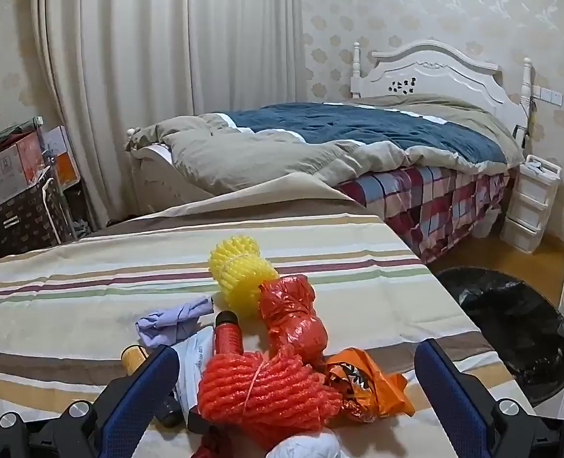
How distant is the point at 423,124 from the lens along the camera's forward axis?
128.6cm

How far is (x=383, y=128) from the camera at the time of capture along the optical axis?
848 mm

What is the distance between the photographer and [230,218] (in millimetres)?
437

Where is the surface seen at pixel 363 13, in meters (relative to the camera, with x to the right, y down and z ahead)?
(0.708, -1.997, 2.128)

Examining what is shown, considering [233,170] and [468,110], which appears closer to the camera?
[233,170]

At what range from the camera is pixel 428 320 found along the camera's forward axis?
0.781 ft

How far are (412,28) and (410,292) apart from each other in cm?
251.4

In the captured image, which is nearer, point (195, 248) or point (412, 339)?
point (412, 339)

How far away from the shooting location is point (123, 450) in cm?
5.6

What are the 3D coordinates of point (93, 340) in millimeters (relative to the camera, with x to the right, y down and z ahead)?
(-184, 101, 230)

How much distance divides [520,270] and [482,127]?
84.8 cm

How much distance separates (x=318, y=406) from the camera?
0.134 metres

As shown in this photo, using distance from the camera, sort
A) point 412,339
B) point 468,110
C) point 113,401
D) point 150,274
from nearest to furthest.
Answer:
1. point 113,401
2. point 412,339
3. point 150,274
4. point 468,110

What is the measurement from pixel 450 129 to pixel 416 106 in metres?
0.609

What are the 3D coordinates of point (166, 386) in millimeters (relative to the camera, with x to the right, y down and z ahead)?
(-43, 56, 91)

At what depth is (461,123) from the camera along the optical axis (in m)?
1.442

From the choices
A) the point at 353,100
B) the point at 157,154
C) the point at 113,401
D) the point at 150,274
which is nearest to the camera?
the point at 113,401

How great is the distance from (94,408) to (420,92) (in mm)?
2531

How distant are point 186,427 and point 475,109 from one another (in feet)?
7.056

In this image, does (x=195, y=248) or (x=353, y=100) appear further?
(x=353, y=100)

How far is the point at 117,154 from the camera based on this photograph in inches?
67.28

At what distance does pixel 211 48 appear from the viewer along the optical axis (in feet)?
5.945
